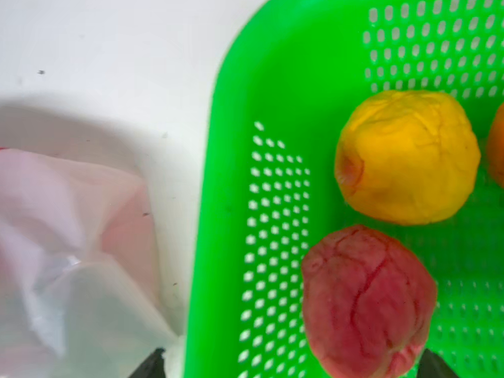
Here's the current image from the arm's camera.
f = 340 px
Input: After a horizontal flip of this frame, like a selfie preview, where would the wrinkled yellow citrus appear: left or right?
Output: left
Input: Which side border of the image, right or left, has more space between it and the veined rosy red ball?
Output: left
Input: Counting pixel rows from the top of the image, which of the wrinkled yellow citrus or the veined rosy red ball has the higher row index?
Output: the veined rosy red ball
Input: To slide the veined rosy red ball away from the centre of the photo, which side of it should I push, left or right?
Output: left
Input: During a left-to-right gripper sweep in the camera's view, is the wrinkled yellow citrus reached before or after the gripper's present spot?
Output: after
